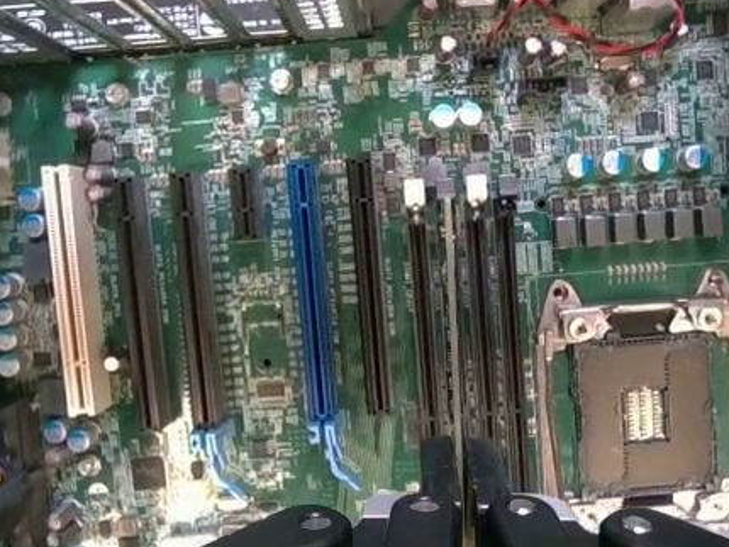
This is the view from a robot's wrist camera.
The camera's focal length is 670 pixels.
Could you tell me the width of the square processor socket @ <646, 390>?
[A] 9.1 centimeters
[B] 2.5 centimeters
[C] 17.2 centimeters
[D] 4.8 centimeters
[D] 4.8 centimeters
